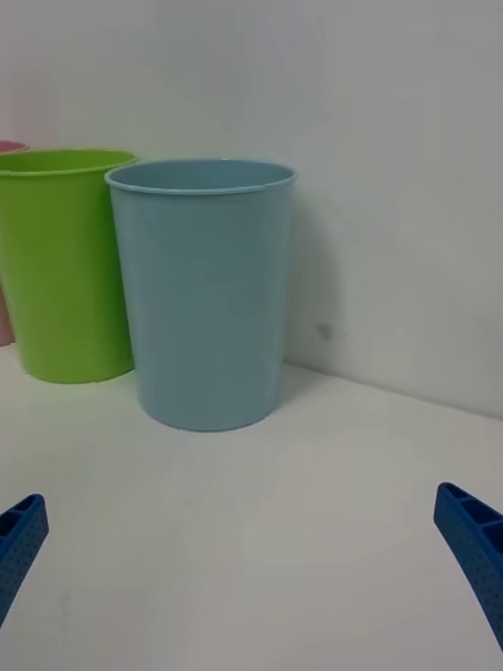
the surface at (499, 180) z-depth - 44.2 cm
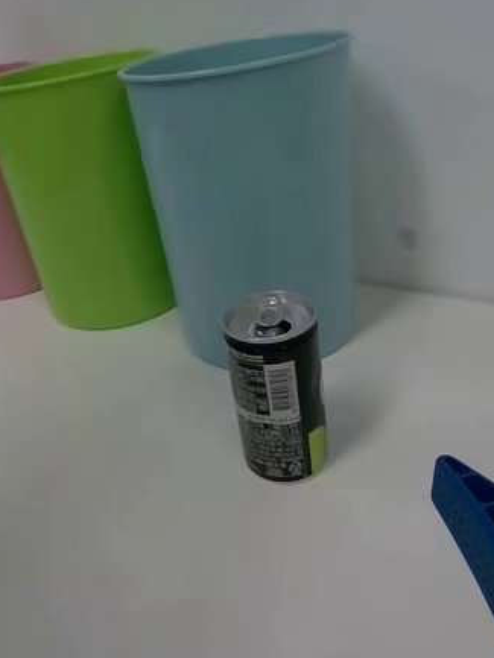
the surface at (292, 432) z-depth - 34.0 cm
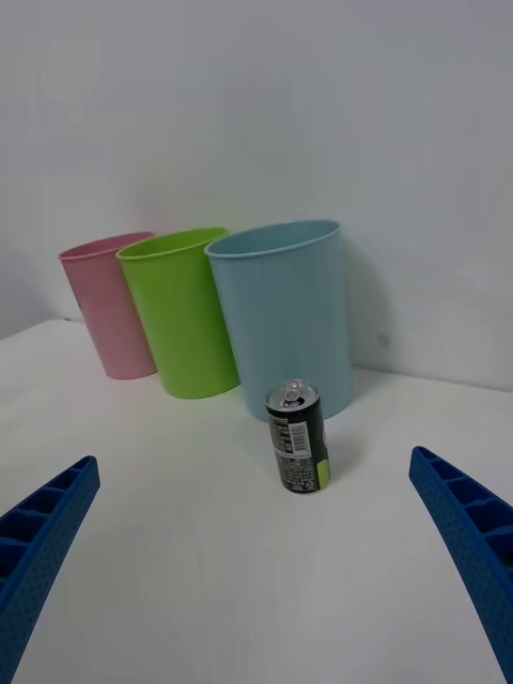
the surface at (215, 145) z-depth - 60.8 cm
